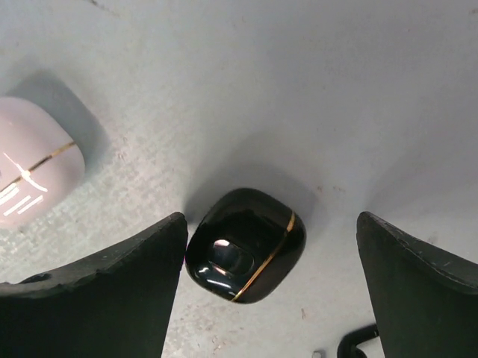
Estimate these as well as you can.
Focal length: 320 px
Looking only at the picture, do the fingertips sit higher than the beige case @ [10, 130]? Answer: No
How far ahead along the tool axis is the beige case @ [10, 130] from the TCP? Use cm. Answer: 0.5 centimetres
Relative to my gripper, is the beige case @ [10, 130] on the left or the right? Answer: Left
